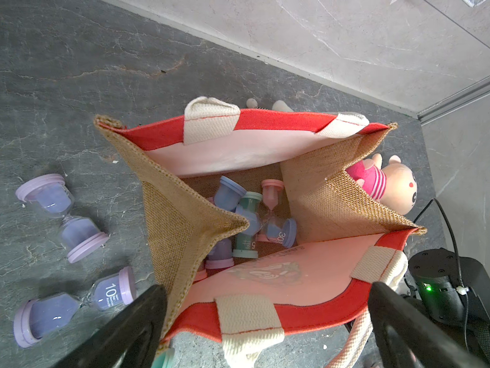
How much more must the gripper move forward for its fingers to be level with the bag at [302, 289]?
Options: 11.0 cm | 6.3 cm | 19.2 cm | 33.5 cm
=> 6.3 cm
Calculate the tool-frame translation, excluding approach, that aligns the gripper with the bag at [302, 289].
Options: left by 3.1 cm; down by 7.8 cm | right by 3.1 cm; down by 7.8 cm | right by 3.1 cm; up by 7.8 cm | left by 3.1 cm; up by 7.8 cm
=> right by 3.1 cm; down by 7.8 cm
